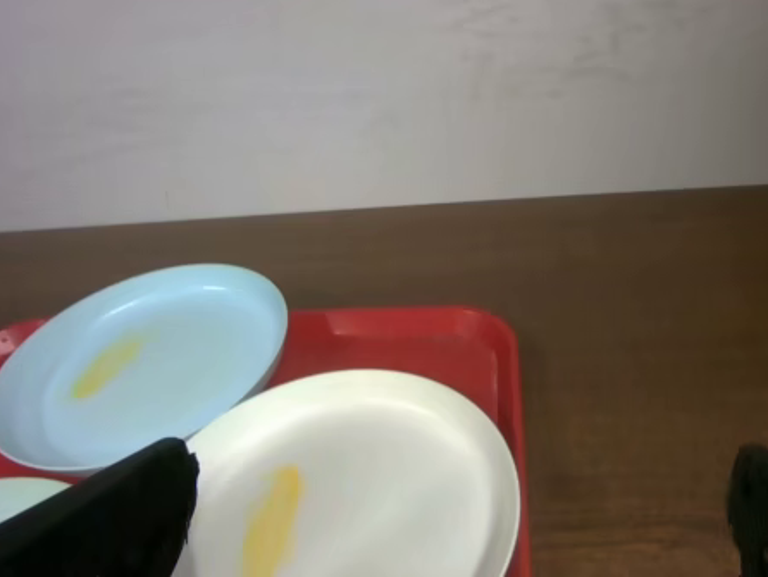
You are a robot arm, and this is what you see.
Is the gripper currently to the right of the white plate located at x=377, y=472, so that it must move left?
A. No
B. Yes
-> B
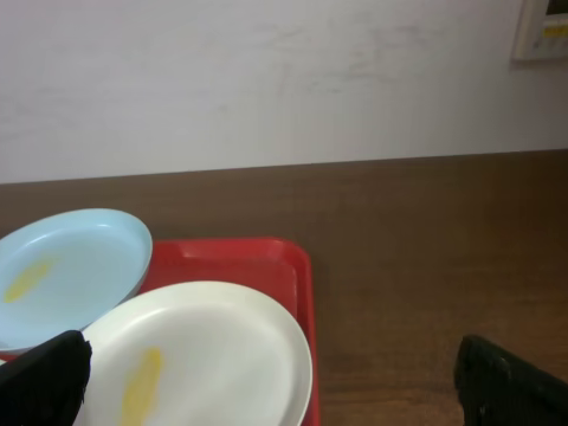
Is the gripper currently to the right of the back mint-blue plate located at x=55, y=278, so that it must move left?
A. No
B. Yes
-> B
